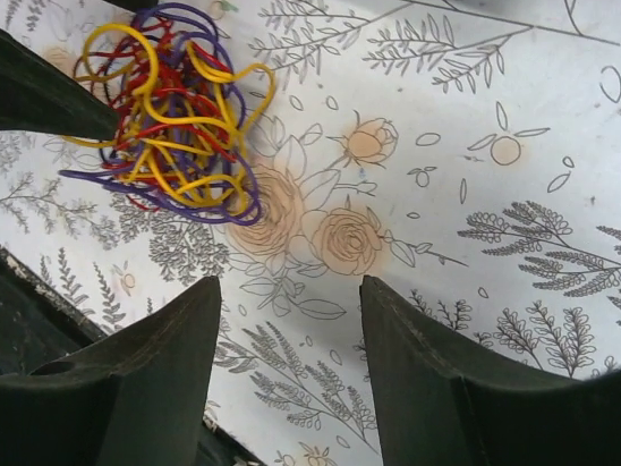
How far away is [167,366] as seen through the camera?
85mm

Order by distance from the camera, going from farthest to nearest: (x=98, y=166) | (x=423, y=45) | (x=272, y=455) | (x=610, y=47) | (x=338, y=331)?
(x=98, y=166) > (x=272, y=455) > (x=338, y=331) > (x=423, y=45) > (x=610, y=47)

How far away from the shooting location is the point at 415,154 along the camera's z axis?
16.1cm

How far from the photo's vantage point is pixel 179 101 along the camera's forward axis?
15.8 cm

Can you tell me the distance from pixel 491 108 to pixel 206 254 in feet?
0.436

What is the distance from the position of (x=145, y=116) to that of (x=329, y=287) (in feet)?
0.313

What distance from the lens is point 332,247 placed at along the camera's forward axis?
179 millimetres

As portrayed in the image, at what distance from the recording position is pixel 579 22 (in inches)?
5.32

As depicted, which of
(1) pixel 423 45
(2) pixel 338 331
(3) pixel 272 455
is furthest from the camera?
(3) pixel 272 455

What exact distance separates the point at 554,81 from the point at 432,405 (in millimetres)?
116

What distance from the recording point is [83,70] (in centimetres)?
22.6

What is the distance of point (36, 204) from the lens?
0.258 metres

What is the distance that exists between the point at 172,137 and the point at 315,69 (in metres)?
0.061

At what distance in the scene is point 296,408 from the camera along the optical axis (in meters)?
0.195

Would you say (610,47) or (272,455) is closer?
(610,47)

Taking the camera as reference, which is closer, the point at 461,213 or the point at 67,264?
the point at 461,213

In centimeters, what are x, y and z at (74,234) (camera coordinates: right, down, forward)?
(-13.4, 0.1, 24.6)

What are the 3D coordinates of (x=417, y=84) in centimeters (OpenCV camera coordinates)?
(3.8, -5.2, 15.7)

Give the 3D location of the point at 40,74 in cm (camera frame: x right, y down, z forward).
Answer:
(-7.9, -4.6, 12.6)

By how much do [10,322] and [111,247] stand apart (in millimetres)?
124

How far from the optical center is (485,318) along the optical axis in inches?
6.16

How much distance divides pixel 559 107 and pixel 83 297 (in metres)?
0.246

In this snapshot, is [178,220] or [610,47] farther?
[178,220]
